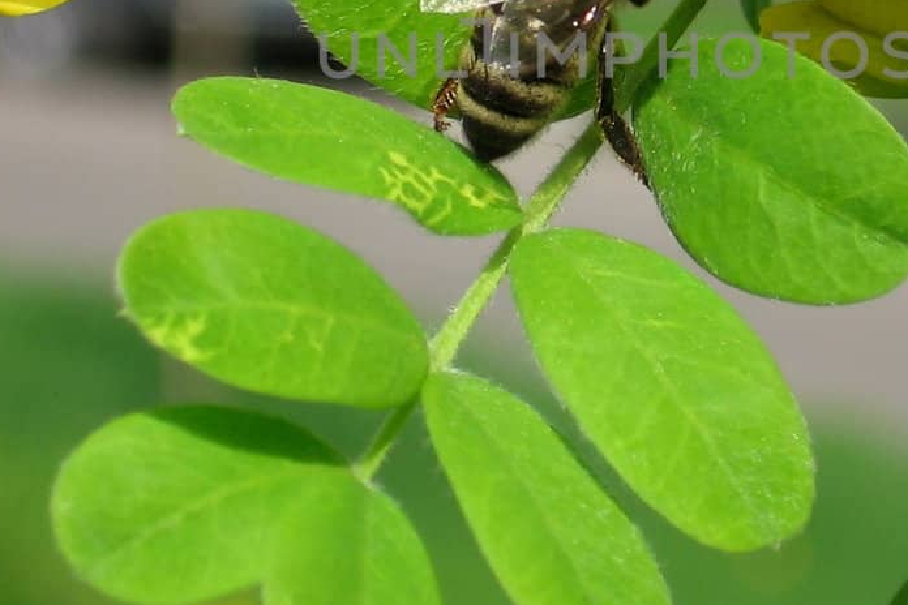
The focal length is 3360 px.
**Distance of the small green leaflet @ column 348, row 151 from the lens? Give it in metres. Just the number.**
0.124

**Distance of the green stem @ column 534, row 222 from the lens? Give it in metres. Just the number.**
0.126

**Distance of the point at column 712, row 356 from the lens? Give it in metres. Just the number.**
0.117

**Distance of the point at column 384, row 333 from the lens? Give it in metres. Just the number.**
0.118

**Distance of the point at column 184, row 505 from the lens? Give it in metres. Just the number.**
0.110

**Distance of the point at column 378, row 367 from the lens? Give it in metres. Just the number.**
0.118

